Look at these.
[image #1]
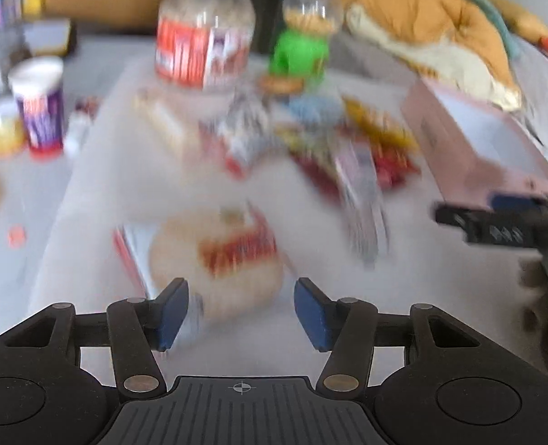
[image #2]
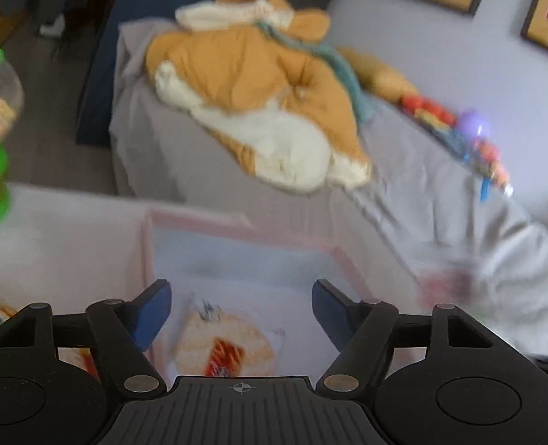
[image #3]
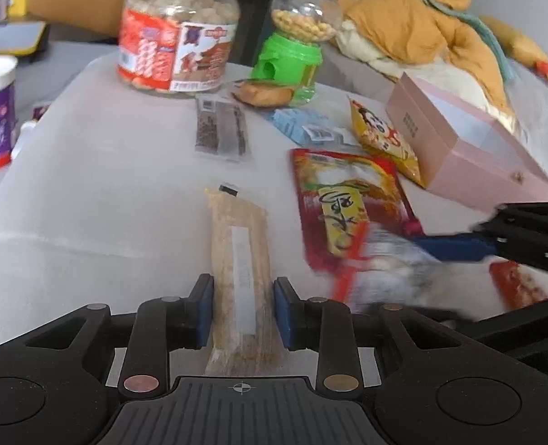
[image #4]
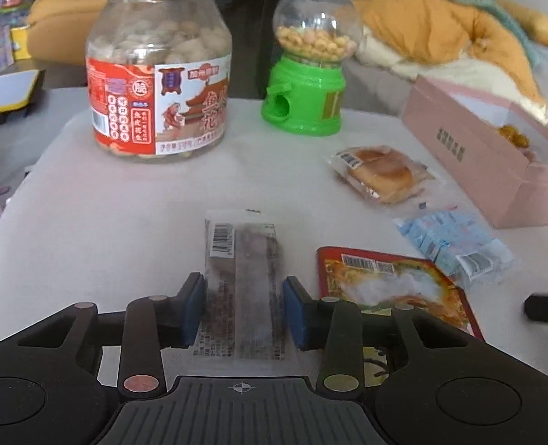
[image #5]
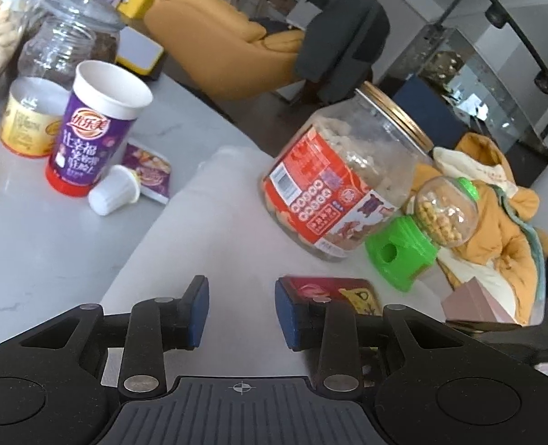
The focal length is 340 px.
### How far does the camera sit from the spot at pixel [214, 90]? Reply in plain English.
It's roughly 54.8 in from the lens.

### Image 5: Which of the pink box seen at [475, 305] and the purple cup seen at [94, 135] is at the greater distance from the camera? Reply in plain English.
The pink box sits farther back.

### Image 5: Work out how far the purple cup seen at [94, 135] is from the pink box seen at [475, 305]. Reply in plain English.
I get 19.6 in.

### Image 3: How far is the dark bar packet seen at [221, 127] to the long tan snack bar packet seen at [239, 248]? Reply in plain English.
Around 5.6 in, point to point.

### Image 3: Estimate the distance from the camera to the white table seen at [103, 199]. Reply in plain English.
Its depth is about 7.3 in.

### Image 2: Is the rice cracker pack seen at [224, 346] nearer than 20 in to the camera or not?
Yes.

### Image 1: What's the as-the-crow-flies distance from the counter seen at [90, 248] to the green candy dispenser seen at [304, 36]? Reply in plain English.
I get 14.7 in.

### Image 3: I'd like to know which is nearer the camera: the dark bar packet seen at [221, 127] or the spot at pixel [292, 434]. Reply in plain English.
Should be the spot at pixel [292, 434].

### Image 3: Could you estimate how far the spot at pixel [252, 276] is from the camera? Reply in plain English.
I'd estimate 5.8 in.

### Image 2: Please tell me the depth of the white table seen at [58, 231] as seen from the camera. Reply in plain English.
Its depth is about 9.9 in.

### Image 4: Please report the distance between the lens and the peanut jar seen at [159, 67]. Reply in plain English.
Roughly 7.7 in.

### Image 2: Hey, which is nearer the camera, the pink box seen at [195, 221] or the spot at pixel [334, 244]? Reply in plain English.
The pink box seen at [195, 221] sits closer.

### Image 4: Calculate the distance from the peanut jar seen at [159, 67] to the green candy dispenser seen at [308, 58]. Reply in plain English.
The distance is about 5.7 in.

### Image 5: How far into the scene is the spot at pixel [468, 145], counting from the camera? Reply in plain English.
Maybe 55.1 in.

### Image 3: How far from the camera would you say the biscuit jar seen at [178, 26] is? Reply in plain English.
Maybe 9.8 in.

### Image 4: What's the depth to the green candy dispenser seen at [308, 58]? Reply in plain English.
11.1 in from the camera.

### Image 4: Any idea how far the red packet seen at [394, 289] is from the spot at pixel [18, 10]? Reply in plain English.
Roughly 133.0 in in a straight line.

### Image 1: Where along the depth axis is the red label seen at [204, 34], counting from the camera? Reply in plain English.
Somewhere near 12.4 in.

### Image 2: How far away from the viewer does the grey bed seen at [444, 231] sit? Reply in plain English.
Approximately 32.5 in.

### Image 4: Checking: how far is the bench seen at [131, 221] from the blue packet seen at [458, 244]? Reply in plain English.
Best guess: 8.2 in.

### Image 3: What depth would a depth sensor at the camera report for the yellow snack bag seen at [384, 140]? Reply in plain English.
Roughly 12.0 in.

